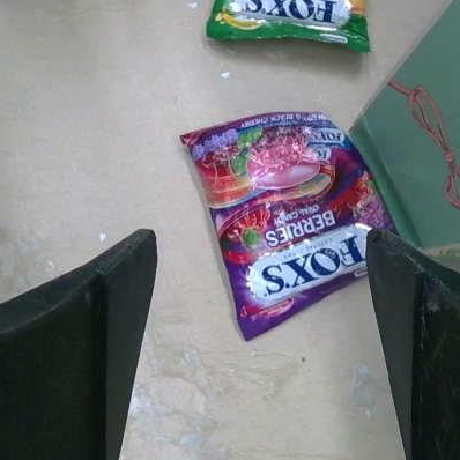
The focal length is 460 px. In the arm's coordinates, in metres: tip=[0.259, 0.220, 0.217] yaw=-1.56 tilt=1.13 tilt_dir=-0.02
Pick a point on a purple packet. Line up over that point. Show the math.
Purple packet: pixel (296, 205)
Spot straight below the gripper: (247, 270)
Gap right in the image ≈ 0.034 m
Gap up in the image ≈ 0.046 m
Image right, in the arm's axes = (cos(yaw), sin(yaw)) = (cos(-1.56), sin(-1.56)) = (0.011, -1.000)
Image up, in the arm's axes = (-sin(yaw), cos(yaw)) = (1.000, 0.011)
Move = gap right × image right + gap up × image up = 0.034 × (0.011, -1.000) + 0.046 × (1.000, 0.011) = (0.046, -0.033) m
Goal = tip + move = (0.259, 0.220) + (0.046, -0.033) = (0.305, 0.187) m
Distance to move = √(0.046² + (-0.033)²) = 0.057 m
Lined up already (within 0.02 m)? 0.057 ≥ 0.02, so no
